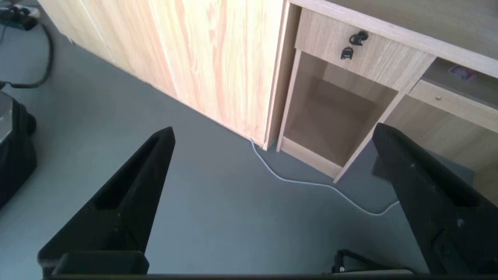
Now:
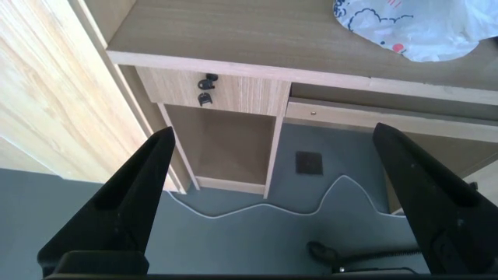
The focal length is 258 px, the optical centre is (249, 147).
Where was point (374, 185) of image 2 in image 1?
hidden
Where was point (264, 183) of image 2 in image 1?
[342, 165]
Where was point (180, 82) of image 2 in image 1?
[332, 33]
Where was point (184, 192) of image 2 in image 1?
[266, 148]
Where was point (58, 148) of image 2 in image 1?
[195, 69]
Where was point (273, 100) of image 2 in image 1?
[406, 74]
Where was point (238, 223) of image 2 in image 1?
[303, 193]
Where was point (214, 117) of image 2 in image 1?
[315, 95]
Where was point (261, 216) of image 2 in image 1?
[325, 196]
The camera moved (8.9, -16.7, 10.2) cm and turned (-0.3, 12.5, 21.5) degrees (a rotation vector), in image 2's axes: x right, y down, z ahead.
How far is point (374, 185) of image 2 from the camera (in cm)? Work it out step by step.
In image 1: hidden, so can't triangulate
Depth by eye: about 111.5 cm
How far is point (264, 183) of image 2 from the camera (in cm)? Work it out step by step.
In image 1: (342, 165)
Lens distortion: small
Without the rotation = (342, 165) rotated by (0.3, -12.5, -21.5) degrees = (283, 139)
Disparity in y = 139 - 183 = -44 px
Pixels from centre = 139 - 147 = -8 px
Depth = (focal length * move down - pixels from centre * move ahead) / disparity = (258 * (-16.7) - (-8) * 10.2) / (-44) = (-4308.6 - (-81.6)) / (-44) = -4227 / (-44) = 96.1 cm
